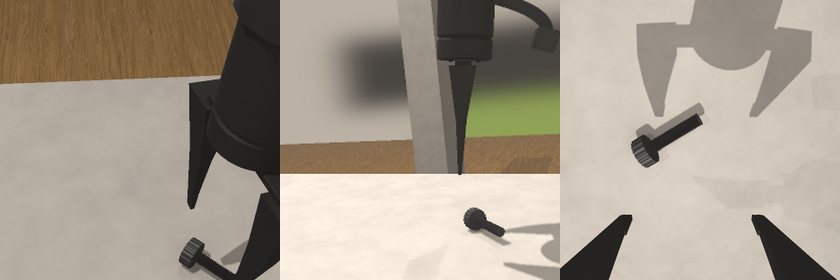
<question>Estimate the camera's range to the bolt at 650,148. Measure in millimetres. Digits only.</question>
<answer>216</answer>
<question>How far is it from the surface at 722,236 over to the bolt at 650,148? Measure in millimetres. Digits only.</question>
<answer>147</answer>
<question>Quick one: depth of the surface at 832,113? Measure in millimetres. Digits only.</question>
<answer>229</answer>
